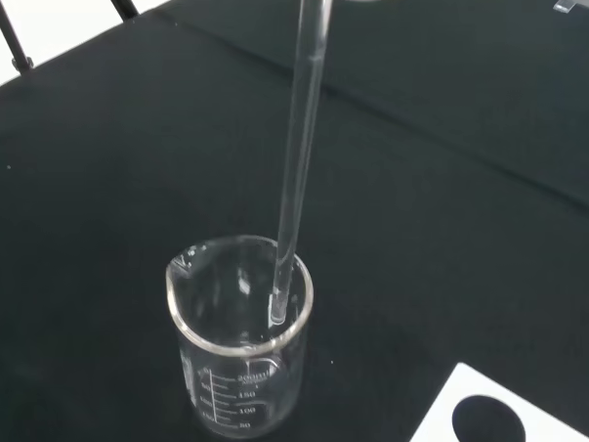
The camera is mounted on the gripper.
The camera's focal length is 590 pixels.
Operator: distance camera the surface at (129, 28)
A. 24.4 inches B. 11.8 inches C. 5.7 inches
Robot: A
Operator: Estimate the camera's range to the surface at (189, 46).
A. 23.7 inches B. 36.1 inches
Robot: A
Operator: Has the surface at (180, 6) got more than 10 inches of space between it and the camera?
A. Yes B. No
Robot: A
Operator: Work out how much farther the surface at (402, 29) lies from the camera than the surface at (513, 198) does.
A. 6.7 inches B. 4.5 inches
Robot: A
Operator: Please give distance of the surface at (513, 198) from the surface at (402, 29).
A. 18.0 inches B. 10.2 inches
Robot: B
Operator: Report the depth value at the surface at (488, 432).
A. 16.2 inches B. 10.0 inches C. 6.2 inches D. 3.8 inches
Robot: B
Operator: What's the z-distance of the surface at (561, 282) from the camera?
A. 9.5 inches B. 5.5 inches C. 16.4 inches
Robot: C
